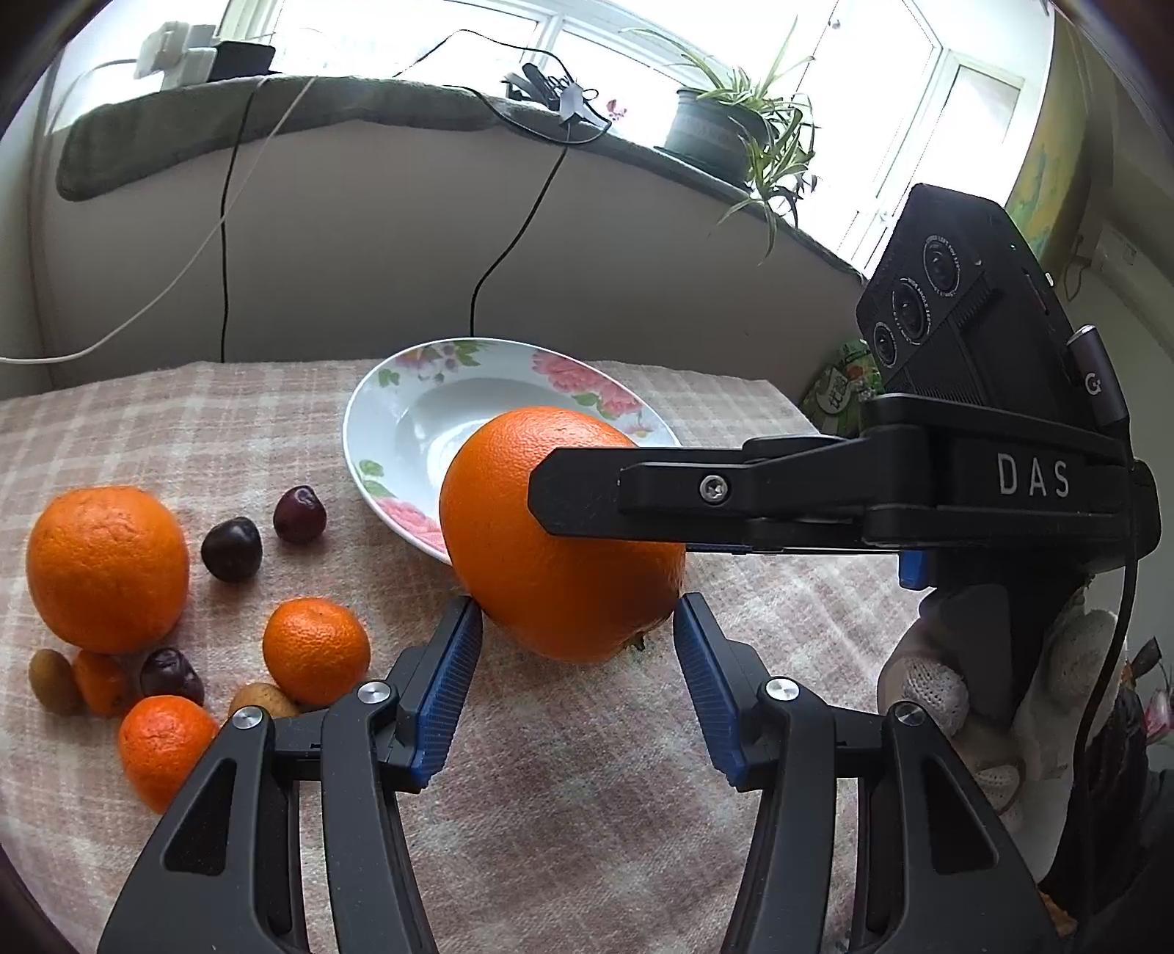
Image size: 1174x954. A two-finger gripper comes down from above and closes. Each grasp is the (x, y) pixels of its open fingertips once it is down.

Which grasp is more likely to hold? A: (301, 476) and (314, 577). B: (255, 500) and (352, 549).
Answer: A

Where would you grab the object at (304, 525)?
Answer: [[291, 479], [314, 575]]

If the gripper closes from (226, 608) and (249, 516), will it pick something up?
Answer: Yes

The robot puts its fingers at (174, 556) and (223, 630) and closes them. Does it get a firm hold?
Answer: No

